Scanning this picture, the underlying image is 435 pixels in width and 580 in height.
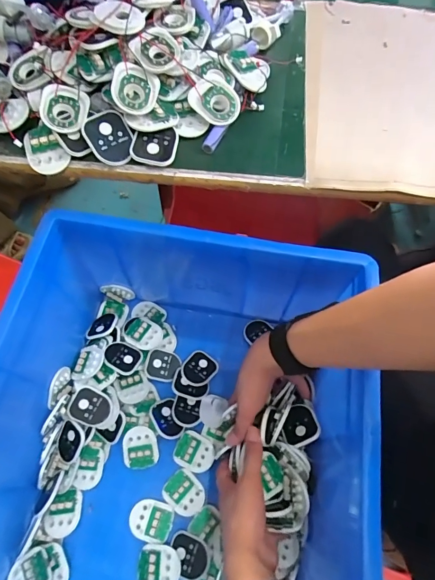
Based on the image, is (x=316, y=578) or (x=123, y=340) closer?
(x=316, y=578)

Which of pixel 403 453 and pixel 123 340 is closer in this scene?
pixel 403 453

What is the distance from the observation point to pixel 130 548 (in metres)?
0.518

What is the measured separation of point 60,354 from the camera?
55.2 cm

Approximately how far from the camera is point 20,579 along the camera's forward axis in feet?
1.583

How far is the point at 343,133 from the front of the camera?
0.466 meters

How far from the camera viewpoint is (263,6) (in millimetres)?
542

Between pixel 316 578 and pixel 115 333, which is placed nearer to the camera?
pixel 316 578

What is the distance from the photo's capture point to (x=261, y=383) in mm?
437

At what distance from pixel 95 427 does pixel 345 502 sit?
346 mm

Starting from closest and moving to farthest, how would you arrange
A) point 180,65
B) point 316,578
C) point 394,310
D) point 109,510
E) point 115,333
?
point 394,310 < point 180,65 < point 316,578 < point 109,510 < point 115,333

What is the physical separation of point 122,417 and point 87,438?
2.18 inches

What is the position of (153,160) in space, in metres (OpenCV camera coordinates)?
(-0.071, -0.144, 0.420)

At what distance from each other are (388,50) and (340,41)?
6.7 centimetres

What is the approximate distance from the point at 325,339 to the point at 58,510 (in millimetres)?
449

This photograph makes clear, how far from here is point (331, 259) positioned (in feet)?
1.479

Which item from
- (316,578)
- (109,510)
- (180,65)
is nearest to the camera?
(180,65)

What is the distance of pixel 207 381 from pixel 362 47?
537 millimetres

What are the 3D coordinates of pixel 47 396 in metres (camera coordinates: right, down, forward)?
(-0.238, 0.149, 0.528)

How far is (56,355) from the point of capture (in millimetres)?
546

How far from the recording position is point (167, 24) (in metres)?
0.440

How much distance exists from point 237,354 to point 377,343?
13.40 inches

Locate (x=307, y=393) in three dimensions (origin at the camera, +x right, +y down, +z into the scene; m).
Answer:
(0.128, 0.146, 0.535)
